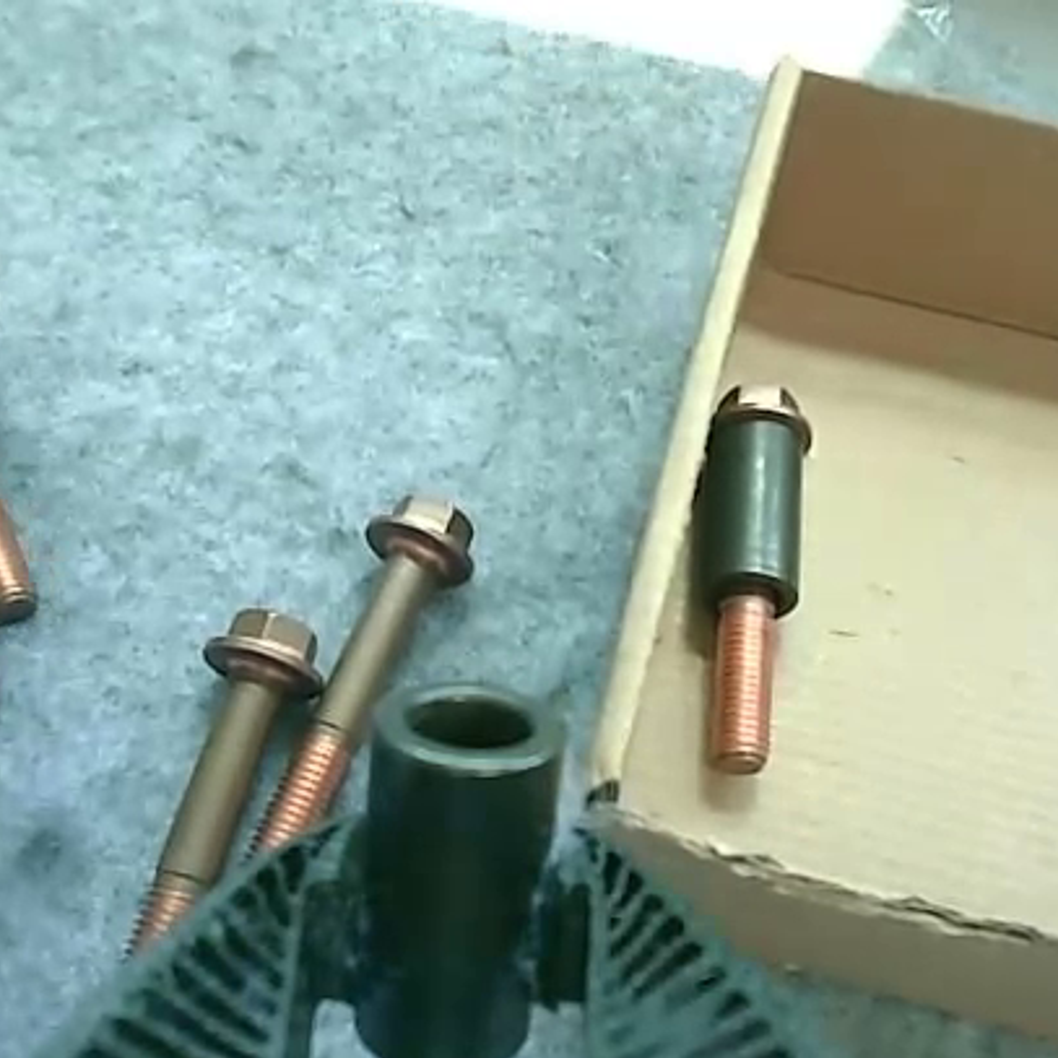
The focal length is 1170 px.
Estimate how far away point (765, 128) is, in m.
0.21
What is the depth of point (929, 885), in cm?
19.6
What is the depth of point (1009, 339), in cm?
25.6
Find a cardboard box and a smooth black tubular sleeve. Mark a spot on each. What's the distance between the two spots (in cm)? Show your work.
Cardboard box: at (1033, 812), depth ≈ 20.3 cm
Smooth black tubular sleeve: at (425, 833), depth ≈ 10.4 cm
Gap in the image plane ≈ 9.8 cm
Depth gap = 20.3 - 10.4 = 9.9 cm
Distance = √(gap in the image plane² + depth gap²) = √(9.8² + 9.9²) = 13.9 cm
